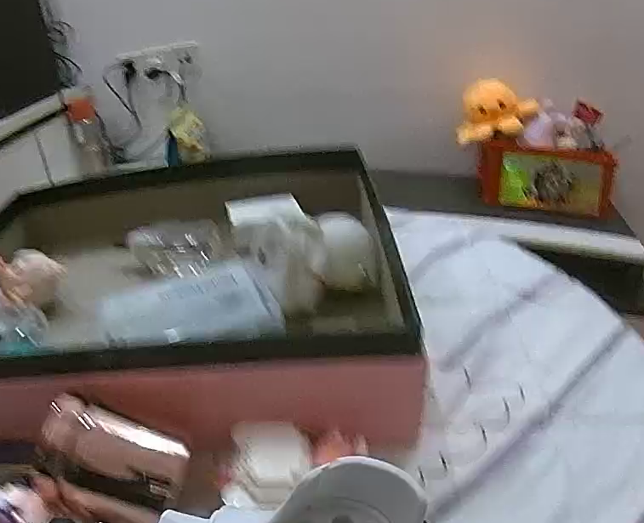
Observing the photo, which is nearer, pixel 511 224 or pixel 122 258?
pixel 122 258

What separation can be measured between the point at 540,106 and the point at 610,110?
0.284m

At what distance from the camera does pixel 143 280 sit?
34.0 centimetres

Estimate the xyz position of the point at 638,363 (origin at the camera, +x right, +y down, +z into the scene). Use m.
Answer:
(0.177, 0.043, 0.250)

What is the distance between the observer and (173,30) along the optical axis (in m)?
1.331

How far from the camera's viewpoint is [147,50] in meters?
1.363

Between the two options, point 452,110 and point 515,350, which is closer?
point 515,350

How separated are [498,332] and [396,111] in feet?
3.879

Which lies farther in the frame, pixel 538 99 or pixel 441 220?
pixel 538 99

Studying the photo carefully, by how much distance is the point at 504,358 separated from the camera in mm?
254

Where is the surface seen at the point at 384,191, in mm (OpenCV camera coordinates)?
(156, -175, 1290)

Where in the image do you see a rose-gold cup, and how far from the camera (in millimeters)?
[114,467], 159 millimeters

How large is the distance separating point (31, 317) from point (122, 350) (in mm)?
120

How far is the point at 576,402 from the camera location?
225 millimetres

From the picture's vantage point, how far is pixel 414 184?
1341 millimetres

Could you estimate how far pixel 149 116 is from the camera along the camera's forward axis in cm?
144.6

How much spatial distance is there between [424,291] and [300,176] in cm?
13.7

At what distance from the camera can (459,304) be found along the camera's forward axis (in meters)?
0.297
